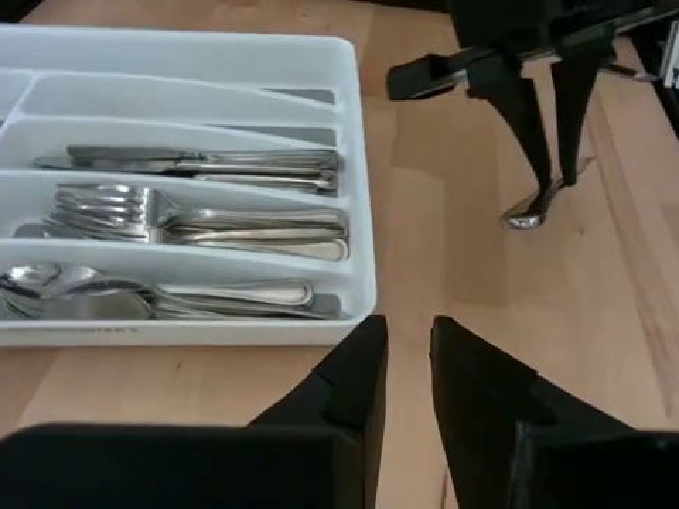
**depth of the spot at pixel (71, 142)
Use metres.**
Approximately 0.362 m.

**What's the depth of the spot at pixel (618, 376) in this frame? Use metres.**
Approximately 0.289 m.

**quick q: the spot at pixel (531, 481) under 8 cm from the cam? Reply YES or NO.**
YES.

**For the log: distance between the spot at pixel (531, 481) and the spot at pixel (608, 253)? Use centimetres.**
Approximately 35.2 cm.

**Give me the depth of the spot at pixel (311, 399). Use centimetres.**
Approximately 6.6 cm.

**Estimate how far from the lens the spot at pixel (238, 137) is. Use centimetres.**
Approximately 36.6 cm.

